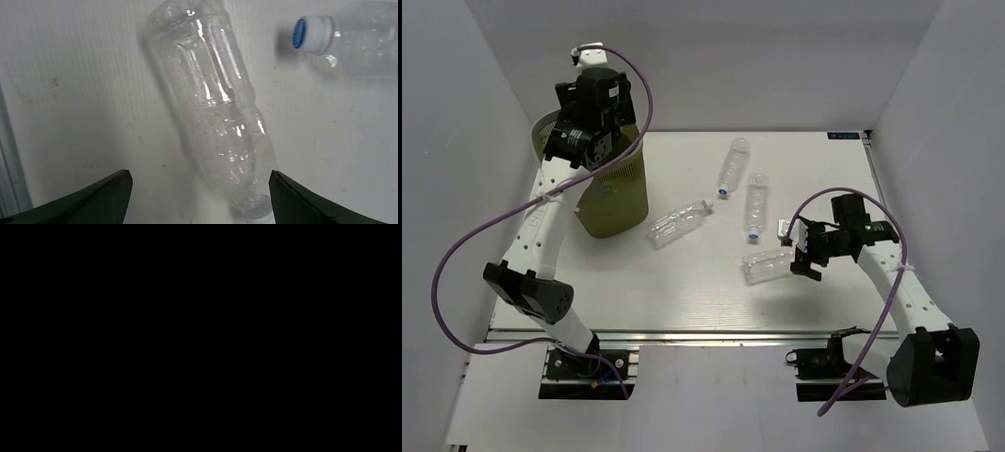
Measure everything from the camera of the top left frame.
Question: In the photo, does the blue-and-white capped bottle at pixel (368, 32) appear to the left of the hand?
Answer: no

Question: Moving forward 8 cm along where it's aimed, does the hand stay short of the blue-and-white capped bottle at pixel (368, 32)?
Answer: yes

